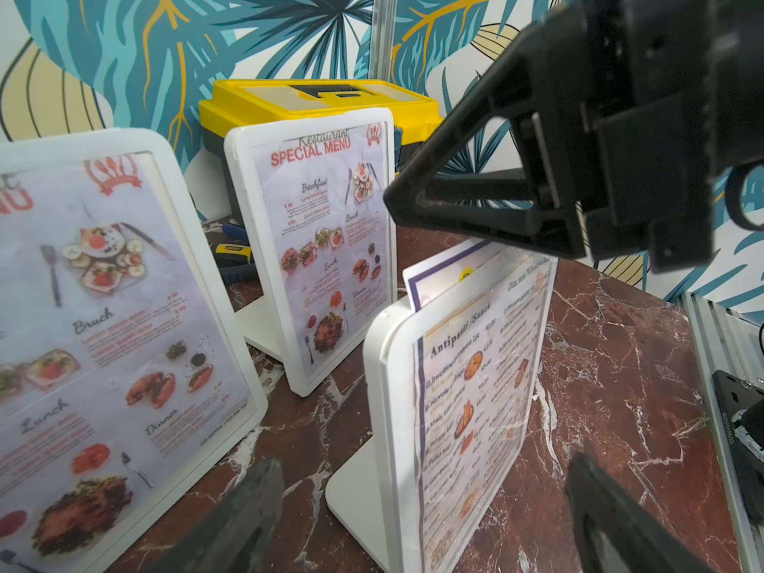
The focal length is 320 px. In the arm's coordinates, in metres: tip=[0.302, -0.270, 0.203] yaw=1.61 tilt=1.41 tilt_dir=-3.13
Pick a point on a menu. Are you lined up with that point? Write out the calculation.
Menu: at (463, 270)
Spot straight below the gripper: (390, 559)
Offset right in the picture ≈ 0.010 m
Offset up in the picture ≈ 0.058 m
Picture right, in the arm's axes = (cos(yaw), sin(yaw)) = (cos(1.61), sin(1.61)) = (-0.039, 0.999)
Picture up, in the arm's axes = (-sin(yaw), cos(yaw)) = (-0.999, -0.039)
Move = offset right * picture right + offset up * picture up = 0.010 * (-0.039, 0.999) + 0.058 * (-0.999, -0.039) = (-0.058, 0.008) m
Goal = tip + move = (0.302, -0.270) + (-0.058, 0.008) = (0.244, -0.262) m
Length of the move = sqrt((-0.058)^2 + 0.008^2) = 0.059 m
Lined up (within 0.02 m)? 0.059 >= 0.02, so no
